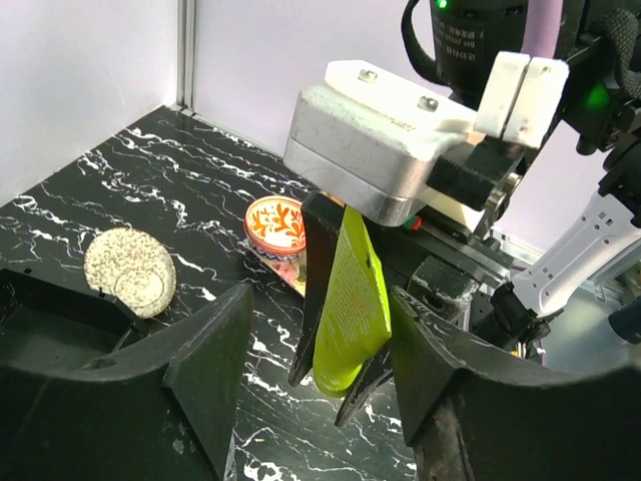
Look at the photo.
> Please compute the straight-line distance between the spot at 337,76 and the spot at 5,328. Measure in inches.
Somewhere around 21.9 in.
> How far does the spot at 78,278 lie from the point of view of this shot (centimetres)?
54.7 cm from the camera.
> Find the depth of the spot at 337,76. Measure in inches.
4.2 in from the camera.
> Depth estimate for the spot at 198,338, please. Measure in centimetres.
About 9.1 cm from the camera.
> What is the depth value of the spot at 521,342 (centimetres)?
Estimated at 59.8 cm.
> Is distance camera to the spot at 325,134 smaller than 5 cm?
no
